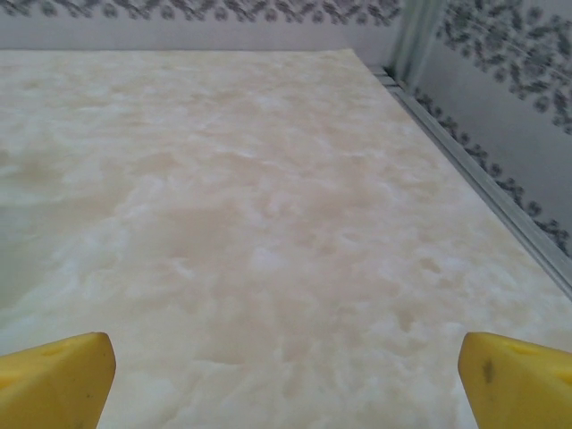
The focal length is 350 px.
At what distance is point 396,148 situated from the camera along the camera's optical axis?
322 mm

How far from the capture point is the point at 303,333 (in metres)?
0.19

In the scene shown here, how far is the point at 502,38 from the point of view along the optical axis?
0.35 meters

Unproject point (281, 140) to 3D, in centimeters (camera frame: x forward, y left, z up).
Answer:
(31.3, 0.5, 6.9)

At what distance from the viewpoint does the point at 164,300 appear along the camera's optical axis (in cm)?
19.5

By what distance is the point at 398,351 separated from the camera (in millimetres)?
188

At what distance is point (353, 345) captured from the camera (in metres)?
0.19

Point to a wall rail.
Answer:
[483,179]

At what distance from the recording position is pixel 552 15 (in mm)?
298

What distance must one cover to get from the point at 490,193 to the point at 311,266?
0.23 metres

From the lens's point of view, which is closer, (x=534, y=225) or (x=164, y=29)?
(x=534, y=225)

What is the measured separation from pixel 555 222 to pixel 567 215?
1.2cm

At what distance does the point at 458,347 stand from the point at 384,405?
2.25 inches

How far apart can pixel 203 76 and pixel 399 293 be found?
308 millimetres

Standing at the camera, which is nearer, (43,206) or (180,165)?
(43,206)

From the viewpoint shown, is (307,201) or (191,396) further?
(307,201)

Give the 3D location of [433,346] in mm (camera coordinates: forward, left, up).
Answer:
(192, -81, -70)

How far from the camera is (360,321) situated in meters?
0.20
